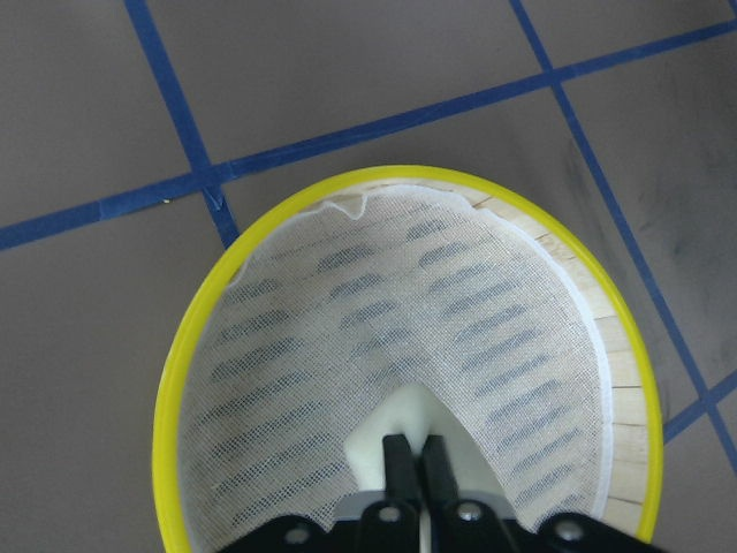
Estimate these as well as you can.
Question: Which of these is closer to the viewer: the surface at (x=431, y=20) or the surface at (x=419, y=394)?
Answer: the surface at (x=419, y=394)

Question: At what distance from the camera does the surface at (x=156, y=72) appear?
Answer: 265 millimeters

Question: The surface at (x=204, y=202) closer than 500 millimeters to the lens?
Answer: yes

Question: I need to know which of the surface at (x=693, y=310) and the surface at (x=156, y=489) is farther from the camera.
Answer: the surface at (x=693, y=310)

Question: How much distance separates the camera from the surface at (x=532, y=35)?
Answer: 363 millimeters

Question: If I drew a straight line from the surface at (x=156, y=72) to the surface at (x=693, y=310), how long would it be?
Answer: 362 millimeters

